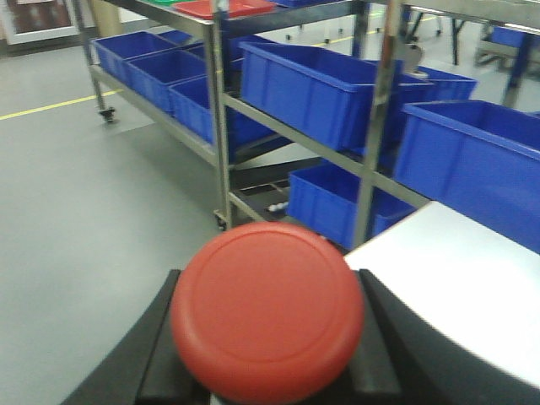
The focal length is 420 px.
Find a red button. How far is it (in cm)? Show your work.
Location: (267, 305)
Edges: (171, 313), (363, 313)
Size in pixels = 363 − 171 = 192 px
Real size ≈ 3.7 cm
Depth = focal length × real size ÷ size in pixels = 420 × 3.7 ÷ 192 = 8.1 cm
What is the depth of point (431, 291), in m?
0.607
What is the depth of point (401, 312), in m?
0.092
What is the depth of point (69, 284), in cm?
157.7
